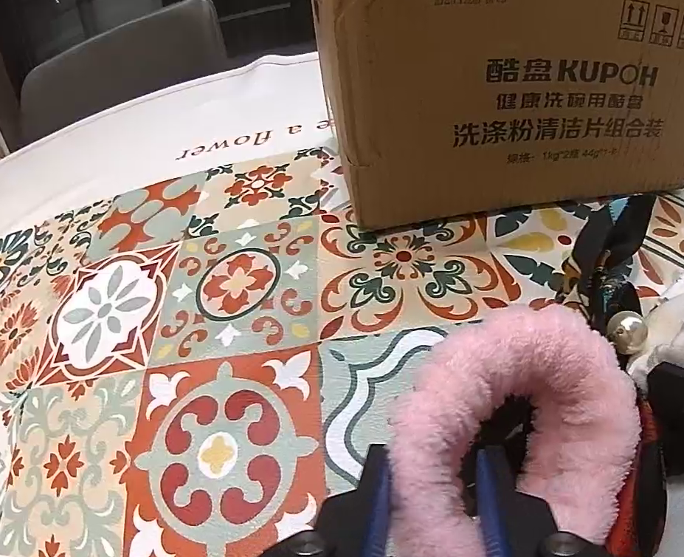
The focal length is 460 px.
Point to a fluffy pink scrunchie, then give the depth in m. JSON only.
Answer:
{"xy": [522, 404], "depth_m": 0.117}

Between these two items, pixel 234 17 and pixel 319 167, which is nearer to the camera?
pixel 319 167

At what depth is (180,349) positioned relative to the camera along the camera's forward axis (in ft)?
0.723

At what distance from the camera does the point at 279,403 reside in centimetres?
18.7

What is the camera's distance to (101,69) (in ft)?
1.927

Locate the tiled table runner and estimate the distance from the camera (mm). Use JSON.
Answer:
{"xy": [145, 315], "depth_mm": 244}

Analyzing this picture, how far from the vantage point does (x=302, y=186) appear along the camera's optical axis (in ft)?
1.006

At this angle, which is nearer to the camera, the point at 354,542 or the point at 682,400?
the point at 354,542

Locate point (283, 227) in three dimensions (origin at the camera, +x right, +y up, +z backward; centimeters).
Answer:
(-3.6, 3.2, -27.6)

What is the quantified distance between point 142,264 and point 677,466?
0.998 feet

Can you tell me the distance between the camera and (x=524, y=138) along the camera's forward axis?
0.216 m

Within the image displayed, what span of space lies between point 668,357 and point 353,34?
17.3cm

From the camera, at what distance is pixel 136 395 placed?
20.4cm

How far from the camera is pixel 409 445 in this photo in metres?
0.103

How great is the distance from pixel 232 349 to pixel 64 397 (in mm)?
107

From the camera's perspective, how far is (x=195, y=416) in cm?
19.0

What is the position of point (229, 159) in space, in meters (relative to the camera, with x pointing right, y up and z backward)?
(-0.094, 0.098, -0.358)

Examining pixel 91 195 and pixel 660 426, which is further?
pixel 91 195

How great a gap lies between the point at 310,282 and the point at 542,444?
0.492 ft
